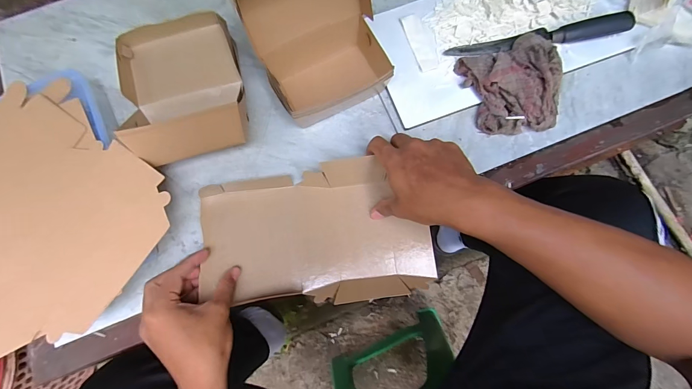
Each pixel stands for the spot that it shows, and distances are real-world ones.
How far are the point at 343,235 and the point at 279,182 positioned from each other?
11.2cm

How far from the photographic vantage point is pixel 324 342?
3.270 feet

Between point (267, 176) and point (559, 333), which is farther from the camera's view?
point (267, 176)

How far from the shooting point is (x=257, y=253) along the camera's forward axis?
1.422 ft

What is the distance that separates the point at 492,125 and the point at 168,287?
0.44 m

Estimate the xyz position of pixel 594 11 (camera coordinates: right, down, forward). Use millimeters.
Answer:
(359, -265, 490)

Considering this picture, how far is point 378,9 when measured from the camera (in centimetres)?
50.9

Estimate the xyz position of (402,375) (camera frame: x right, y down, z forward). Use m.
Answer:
(0.167, 0.532, 0.995)

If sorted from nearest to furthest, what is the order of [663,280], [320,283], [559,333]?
1. [663,280]
2. [559,333]
3. [320,283]

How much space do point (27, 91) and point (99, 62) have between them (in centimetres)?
10.7

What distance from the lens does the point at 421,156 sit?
0.36m

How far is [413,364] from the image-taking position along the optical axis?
100.2cm

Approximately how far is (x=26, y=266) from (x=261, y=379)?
76.8 centimetres

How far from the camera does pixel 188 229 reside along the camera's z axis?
1.476 feet

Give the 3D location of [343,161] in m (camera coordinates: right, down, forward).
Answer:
(-0.003, -0.042, 0.428)

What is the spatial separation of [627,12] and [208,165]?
609mm

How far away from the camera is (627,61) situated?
47.9 centimetres

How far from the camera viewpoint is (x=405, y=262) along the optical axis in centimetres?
43.1

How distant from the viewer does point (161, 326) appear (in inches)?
13.33

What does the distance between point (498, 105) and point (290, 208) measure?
30.7cm

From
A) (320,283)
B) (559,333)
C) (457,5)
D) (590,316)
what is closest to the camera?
(590,316)

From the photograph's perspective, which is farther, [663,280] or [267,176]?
[267,176]

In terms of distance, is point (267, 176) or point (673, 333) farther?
point (267, 176)
